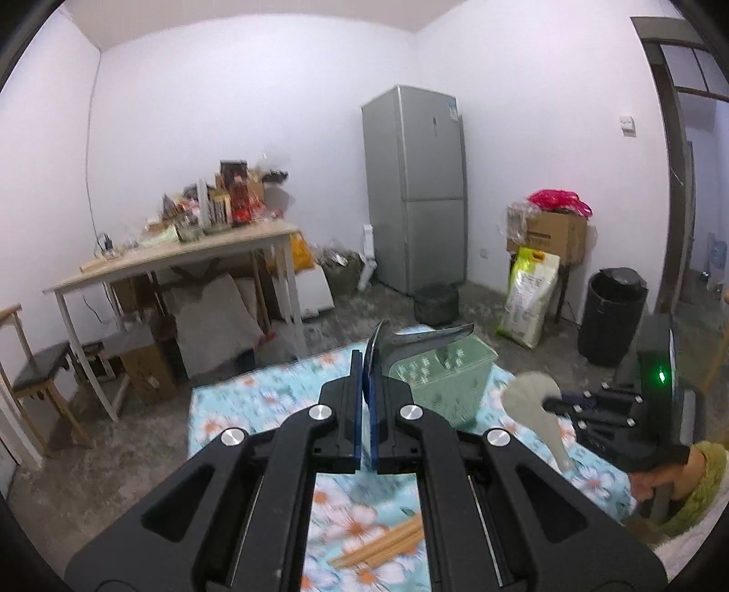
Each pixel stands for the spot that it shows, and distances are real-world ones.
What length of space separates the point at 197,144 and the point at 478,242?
2480 millimetres

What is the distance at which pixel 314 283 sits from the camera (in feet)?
6.292

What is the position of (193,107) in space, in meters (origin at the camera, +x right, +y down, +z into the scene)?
(-1.398, -1.476, 1.575)

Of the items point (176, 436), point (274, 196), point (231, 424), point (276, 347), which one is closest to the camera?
point (231, 424)

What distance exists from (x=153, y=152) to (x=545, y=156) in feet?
9.576

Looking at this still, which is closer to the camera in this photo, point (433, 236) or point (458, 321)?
point (458, 321)

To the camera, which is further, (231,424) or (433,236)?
(433,236)

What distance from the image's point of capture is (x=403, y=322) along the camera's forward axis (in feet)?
5.918

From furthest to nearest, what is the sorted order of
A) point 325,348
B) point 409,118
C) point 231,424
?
point 409,118 → point 325,348 → point 231,424

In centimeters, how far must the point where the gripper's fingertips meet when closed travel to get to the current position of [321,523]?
25.1

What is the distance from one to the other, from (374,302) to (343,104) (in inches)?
69.03

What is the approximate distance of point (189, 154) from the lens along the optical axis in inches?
66.71

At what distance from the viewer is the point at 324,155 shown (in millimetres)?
2158

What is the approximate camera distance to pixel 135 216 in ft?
5.319

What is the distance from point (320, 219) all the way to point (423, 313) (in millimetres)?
1203

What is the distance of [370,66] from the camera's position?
203.9 cm

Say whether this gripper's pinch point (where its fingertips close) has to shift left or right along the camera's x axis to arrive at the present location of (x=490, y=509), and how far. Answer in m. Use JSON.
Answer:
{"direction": "right", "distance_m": 0.029}

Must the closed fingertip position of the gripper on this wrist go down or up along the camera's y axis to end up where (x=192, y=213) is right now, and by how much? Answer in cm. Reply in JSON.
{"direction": "up", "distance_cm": 41.4}

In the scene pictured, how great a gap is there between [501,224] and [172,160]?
8.069 ft

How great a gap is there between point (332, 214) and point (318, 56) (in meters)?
1.542

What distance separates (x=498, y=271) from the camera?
212.1 cm

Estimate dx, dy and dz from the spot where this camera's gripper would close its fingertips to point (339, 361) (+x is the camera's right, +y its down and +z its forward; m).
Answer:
(-0.055, 0.109, 0.419)

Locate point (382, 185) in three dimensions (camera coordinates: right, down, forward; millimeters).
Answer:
(123, -838, 2142)

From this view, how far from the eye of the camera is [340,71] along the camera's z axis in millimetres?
1963

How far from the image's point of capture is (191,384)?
1.217 m

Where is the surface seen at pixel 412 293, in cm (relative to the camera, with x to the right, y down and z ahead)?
(35.7, 2.3, 216.3)
